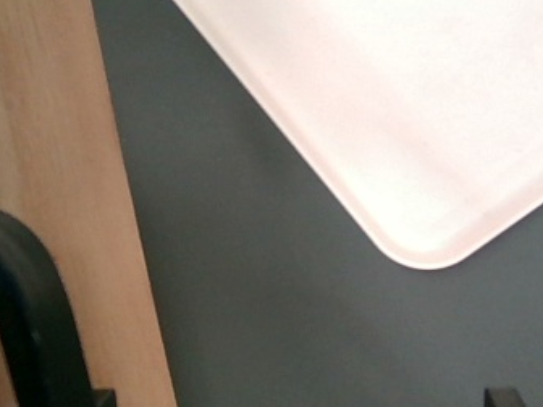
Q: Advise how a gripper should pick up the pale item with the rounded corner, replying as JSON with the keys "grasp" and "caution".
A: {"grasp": "pinch it by the rim along one edge", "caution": "keep it level in case something is on it"}
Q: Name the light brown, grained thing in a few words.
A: wooden surface
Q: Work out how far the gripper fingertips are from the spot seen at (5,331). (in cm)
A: Around 7.3cm to the spot seen at (5,331).
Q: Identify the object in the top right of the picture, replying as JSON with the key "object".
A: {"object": "tray"}
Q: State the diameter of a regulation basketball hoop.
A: 18 inches (about 46 cm)
